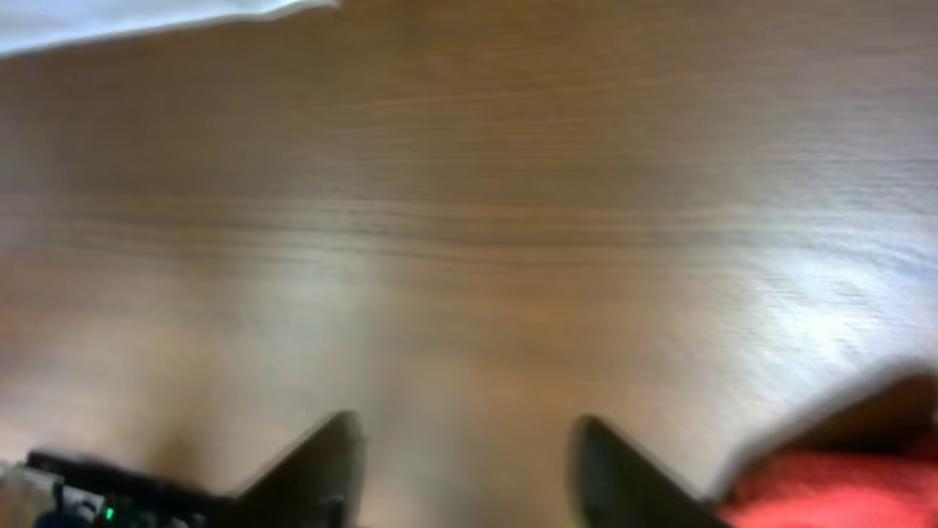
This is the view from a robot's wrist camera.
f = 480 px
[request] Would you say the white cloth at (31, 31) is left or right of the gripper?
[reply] left
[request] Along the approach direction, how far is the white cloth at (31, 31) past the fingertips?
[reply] approximately 14.7 cm
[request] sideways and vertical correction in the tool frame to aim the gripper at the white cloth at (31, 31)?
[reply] left 18.2 cm, up 7.7 cm
